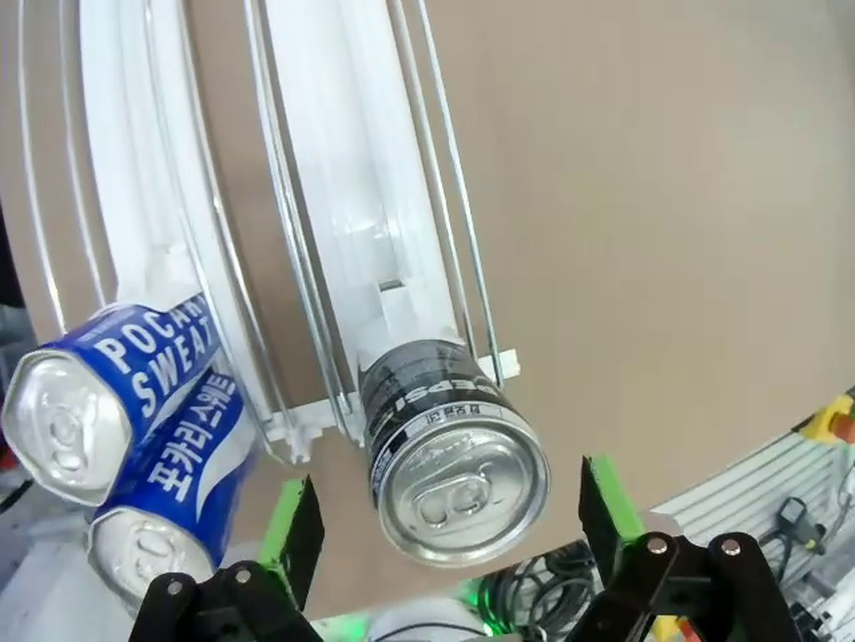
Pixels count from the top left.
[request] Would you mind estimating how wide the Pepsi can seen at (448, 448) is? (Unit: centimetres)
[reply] 5.0
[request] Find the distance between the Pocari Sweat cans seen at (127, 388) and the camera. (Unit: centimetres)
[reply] 12.6
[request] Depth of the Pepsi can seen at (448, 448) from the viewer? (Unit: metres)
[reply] 0.136
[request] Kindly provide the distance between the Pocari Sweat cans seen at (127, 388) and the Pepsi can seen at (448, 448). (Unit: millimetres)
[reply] 99
